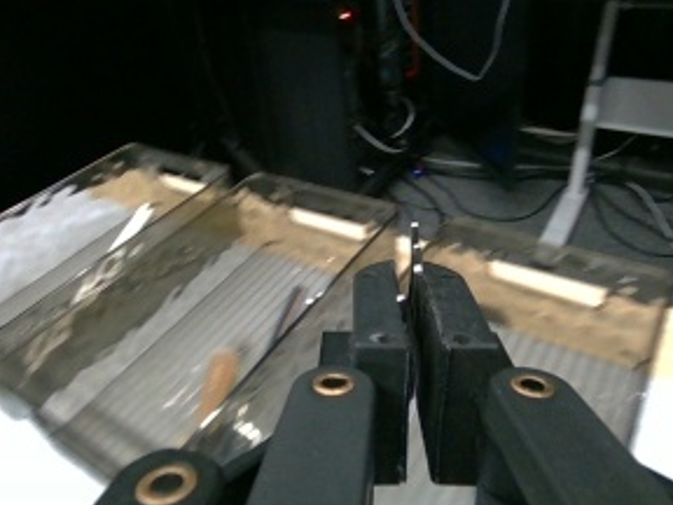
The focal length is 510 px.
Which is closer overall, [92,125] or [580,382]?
[580,382]

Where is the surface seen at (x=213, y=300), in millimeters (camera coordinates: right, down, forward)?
(-109, 43, 454)

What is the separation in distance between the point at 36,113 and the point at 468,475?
113.8cm

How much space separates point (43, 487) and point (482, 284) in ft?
1.105

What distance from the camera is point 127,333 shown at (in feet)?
1.310

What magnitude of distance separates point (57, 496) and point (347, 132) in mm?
1296

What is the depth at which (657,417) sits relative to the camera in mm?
311

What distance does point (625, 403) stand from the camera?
0.322 metres

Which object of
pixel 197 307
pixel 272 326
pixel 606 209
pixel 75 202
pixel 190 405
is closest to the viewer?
pixel 190 405

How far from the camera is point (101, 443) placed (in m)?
0.353

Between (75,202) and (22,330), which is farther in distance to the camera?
(75,202)

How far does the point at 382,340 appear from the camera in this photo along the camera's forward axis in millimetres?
77

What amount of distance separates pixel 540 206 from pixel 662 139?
549 millimetres

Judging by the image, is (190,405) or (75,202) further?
(75,202)

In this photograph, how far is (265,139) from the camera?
1618mm

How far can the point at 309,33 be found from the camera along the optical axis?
1362 mm

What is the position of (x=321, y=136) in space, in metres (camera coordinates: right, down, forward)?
(-0.045, -0.347, 1.538)

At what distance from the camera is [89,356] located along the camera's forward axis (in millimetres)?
385

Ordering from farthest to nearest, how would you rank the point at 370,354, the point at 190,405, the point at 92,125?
the point at 92,125 → the point at 190,405 → the point at 370,354

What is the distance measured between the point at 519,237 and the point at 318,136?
4.085ft

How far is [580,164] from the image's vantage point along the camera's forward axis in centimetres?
153.6

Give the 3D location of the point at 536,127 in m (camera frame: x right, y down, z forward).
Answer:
(0.802, -0.502, 2.021)

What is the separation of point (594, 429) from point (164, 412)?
35.6 centimetres
